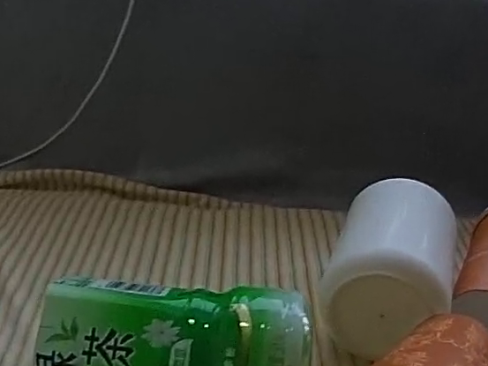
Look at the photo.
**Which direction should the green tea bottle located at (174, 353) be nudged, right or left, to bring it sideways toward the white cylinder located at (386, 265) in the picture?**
right

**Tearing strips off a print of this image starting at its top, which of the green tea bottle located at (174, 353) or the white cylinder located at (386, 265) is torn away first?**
the white cylinder

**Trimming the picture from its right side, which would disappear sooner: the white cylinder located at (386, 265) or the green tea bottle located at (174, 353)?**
the white cylinder

